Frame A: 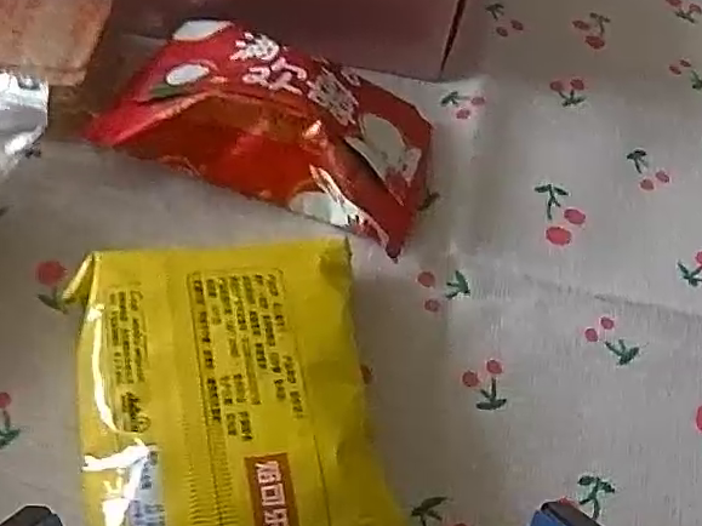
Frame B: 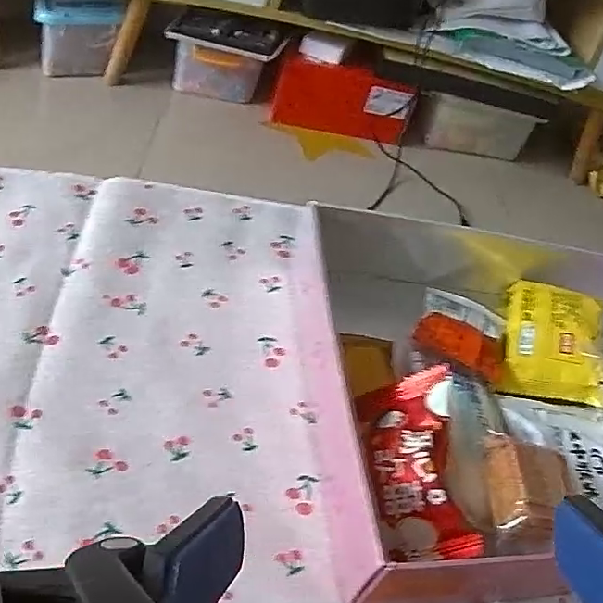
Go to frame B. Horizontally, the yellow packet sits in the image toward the right.
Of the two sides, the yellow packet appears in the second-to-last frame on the left.
